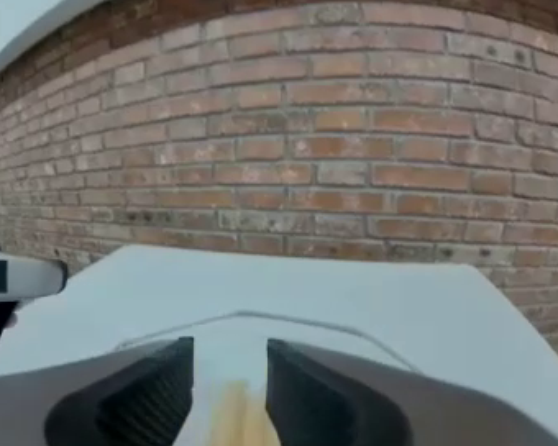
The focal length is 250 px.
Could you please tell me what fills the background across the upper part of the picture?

It is a brick wall.

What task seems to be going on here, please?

Possibly handling a pale yellow item; it's unclear.

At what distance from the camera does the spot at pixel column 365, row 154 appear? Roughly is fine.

55cm

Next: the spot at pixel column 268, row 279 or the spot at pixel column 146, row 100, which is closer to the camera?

the spot at pixel column 268, row 279

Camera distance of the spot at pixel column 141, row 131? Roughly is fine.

60cm

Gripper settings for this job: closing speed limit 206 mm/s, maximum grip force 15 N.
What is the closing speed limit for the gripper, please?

The gripper's closing speed limit is 206 mm/s.

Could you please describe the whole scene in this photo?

A wide-angle view shows a pale, smooth surface in front of a wall of reddish-brown bricks. Two dark gripper fingers reach in from the bottom edge, with a blurry pale yellow shape between them. Part of a white and black object is visible at the left edge.

